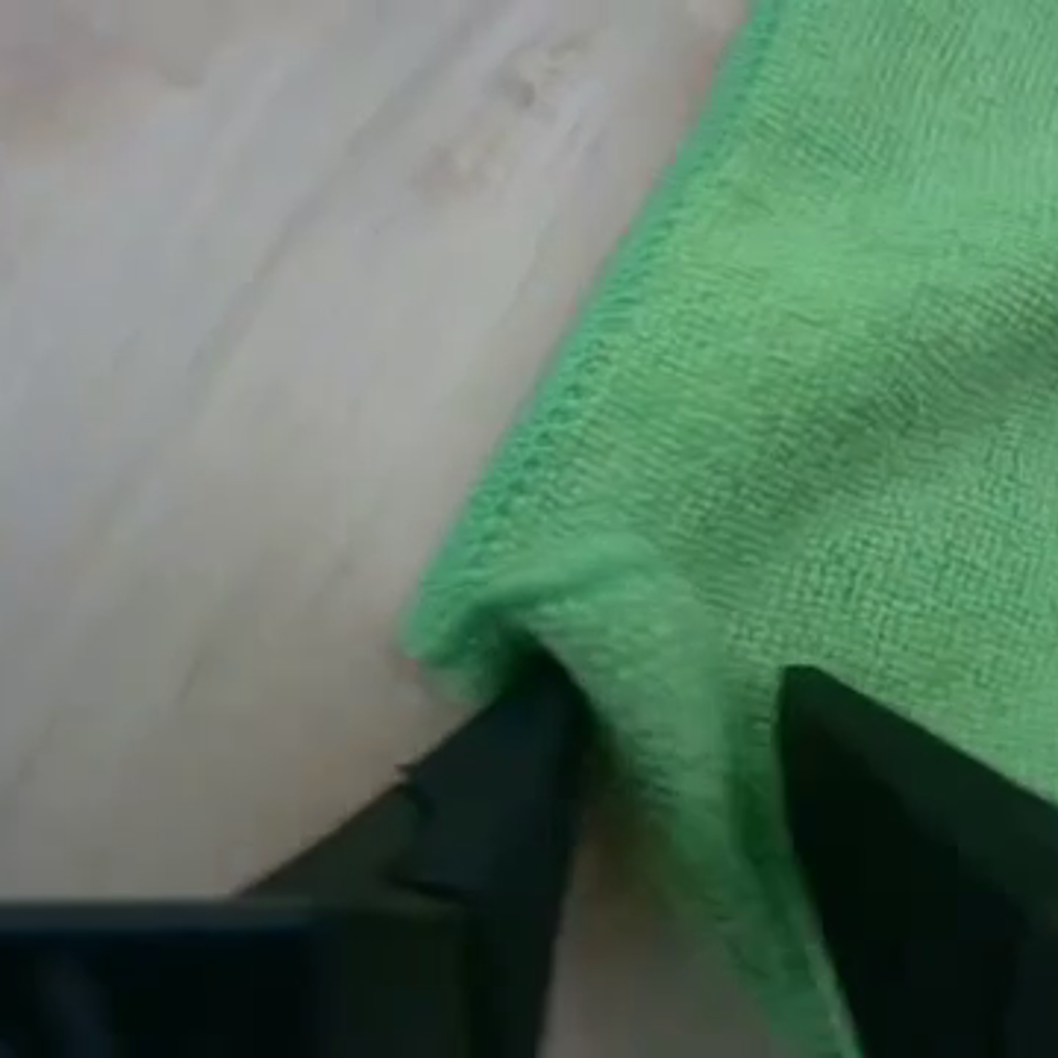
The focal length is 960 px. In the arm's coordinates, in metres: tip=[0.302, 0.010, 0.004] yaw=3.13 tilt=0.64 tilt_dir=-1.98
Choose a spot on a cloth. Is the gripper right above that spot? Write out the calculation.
Cloth: at (653, 692)
Where the gripper would land: (677, 704)
Error right in the picture ~ -0.007 m
Error up in the picture ~ 0.001 m
Picture right, in the arm's axes = (cos(yaw), sin(yaw)) = (cos(3.13), sin(3.13)) = (-1.000, 0.012)
Picture up, in the arm's axes = (-sin(yaw), cos(yaw)) = (-0.012, -1.000)
Move = error right * picture right + error up * picture up = -0.007 * (-1.000, 0.012) + 0.001 * (-0.012, -1.000) = (0.007, -0.001) m
New position = tip + move = (0.302, 0.010) + (0.007, -0.001) = (0.309, 0.009) m
Distance to move = sqrt(0.007**2 + (-0.001)**2) = 0.007 m
Lined up (within 0.02 m)? 0.007 < 0.02, so yes
